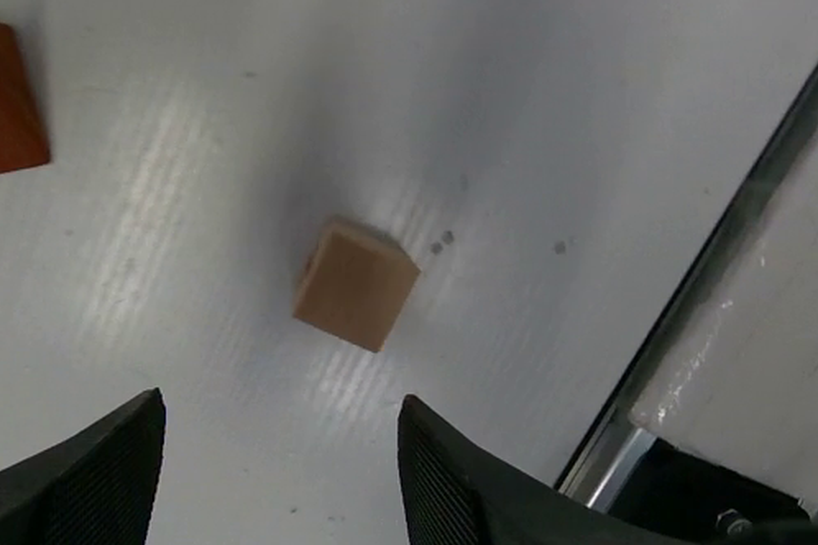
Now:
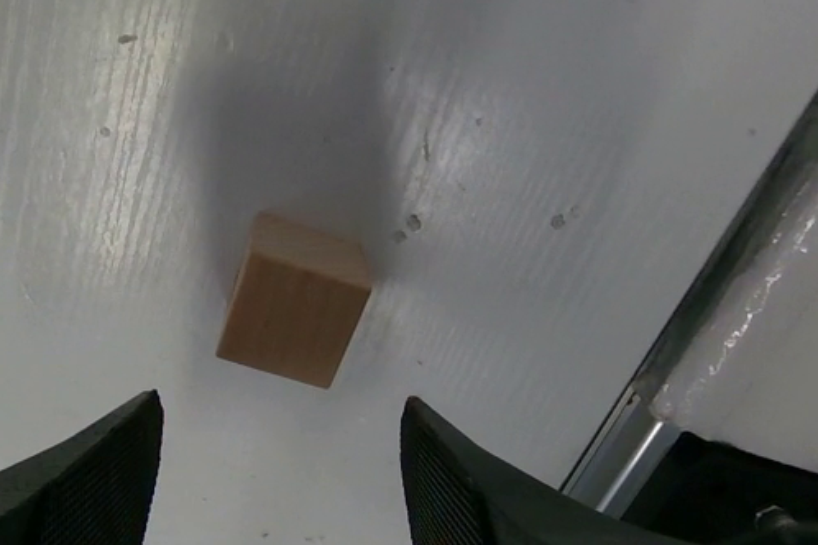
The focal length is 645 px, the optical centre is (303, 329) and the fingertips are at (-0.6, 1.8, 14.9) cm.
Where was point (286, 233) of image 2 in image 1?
[354, 229]
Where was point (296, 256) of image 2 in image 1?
[364, 242]
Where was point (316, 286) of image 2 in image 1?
[379, 264]
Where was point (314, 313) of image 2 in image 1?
[375, 286]
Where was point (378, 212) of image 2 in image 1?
[422, 227]
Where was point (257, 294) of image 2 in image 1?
[333, 264]
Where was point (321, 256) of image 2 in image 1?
[382, 246]
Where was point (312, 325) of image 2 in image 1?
[373, 296]
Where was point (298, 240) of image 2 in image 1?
[363, 235]
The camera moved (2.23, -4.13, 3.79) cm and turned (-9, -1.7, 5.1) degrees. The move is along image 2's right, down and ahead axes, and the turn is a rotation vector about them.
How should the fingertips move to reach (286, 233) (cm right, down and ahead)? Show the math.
Same point in image 1: (354, 229)
Lens distortion: small
With the camera's turn undone = (354, 229) rotated by (9, 1.7, -5.1) degrees = (362, 116)
Parallax in y = 116 - 233 = -117 px
Pixels from centre = 116 - 329 = -213 px
Depth = (focal length · move down - pixels from centre · move ahead) / parallax = (645 · (-4.13) - (-213) · 3.79) / (-117) = (-2663.85 - (-807.27)) / (-117) = -1856.58 / (-117) = 15.9 cm
Right of the camera = (x - centre x) · depth / focal length = (286 - 303) · 15.9 / 645 = -0.4 cm
Down from the camera = (y - centre y) · depth / focal length = (233 - 329) · 15.9 / 645 = -2.4 cm
From the fingertips = (right, down, depth) - fingertips = (-0.4, -2.4, 15.9) - (-0.6, 1.8, 14.9) = (0.2, -4.2, 1.0) cm
Between the fingers? no
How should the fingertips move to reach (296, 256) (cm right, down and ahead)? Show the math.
Same point in image 1: (364, 242)
Lens distortion: small
With the camera's turn undone = (364, 242) rotated by (9, 1.7, -5.1) degrees = (373, 129)
Parallax in y = 129 - 256 = -127 px
Pixels from centre = 129 - 329 = -200 px
Depth = (focal length · move down - pixels from centre · move ahead) / parallax = (645 · (-4.13) - (-200) · 3.79) / (-127) = (-2663.85 - (-758)) / (-127) = -1905.85 / (-127) = 15.0 cm
Right of the camera = (x - centre x) · depth / focal length = (296 - 303) · 15.0 / 645 = -0.2 cm
Down from the camera = (y - centre y) · depth / focal length = (256 - 329) · 15.0 / 645 = -1.7 cm
From the fingertips = (right, down, depth) - fingertips = (-0.2, -1.7, 15.0) - (-0.6, 1.8, 14.9) = (0.4, -3.5, 0.1) cm
Between the fingers? no
